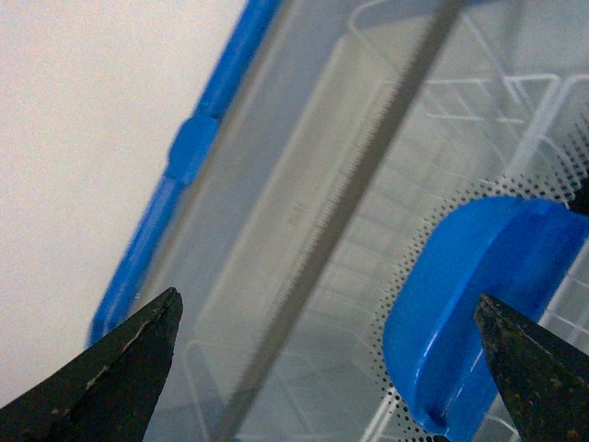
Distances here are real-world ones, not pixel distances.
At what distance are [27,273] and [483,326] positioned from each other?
0.458 metres

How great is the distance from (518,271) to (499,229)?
0.054 ft

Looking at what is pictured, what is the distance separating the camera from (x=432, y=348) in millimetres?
88

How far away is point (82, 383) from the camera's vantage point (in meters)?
0.064

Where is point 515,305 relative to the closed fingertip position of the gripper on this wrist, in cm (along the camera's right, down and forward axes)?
(5.0, 0.0, -0.5)

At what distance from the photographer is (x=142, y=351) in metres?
0.078

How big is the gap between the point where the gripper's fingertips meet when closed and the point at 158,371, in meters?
0.046

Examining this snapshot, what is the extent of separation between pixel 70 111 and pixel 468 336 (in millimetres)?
408

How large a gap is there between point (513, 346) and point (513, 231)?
2.7cm

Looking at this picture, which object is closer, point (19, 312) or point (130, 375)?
point (130, 375)

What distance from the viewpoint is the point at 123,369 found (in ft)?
0.234

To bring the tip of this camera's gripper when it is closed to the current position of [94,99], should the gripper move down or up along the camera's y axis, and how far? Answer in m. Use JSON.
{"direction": "up", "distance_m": 0.149}

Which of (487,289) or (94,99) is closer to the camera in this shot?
(487,289)

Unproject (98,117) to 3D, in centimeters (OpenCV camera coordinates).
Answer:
(-20.1, -11.2, 37.5)

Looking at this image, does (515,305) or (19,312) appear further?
(19,312)

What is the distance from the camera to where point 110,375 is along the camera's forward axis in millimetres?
68

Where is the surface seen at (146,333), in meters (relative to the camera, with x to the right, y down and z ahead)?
(-0.032, 0.023, 0.079)

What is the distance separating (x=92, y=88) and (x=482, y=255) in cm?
39.9

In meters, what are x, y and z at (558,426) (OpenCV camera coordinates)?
(0.053, 0.040, 0.072)

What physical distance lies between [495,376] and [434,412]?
0.018 metres

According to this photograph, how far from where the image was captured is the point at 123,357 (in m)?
0.071

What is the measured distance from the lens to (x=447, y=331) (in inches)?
3.50

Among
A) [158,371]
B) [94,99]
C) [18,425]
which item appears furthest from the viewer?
[94,99]

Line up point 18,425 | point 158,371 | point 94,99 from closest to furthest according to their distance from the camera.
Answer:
point 18,425 < point 158,371 < point 94,99

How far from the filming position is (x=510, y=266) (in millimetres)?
94

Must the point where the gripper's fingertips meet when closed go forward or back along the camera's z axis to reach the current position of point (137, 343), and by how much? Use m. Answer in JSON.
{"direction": "back", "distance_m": 0.026}

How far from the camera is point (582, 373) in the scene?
0.227 feet
